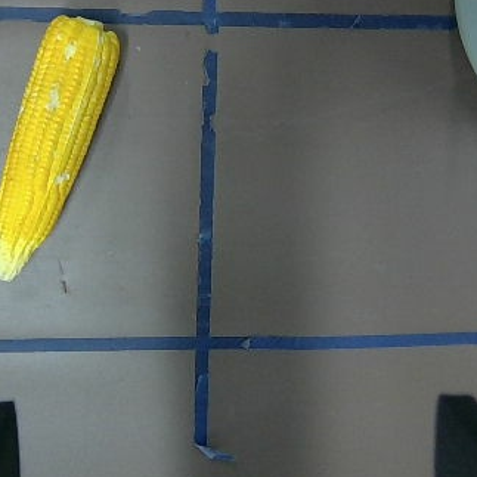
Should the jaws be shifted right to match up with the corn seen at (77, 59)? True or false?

False

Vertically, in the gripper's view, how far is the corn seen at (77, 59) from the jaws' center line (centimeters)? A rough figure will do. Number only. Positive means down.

-10

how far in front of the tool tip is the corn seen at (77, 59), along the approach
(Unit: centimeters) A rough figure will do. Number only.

29

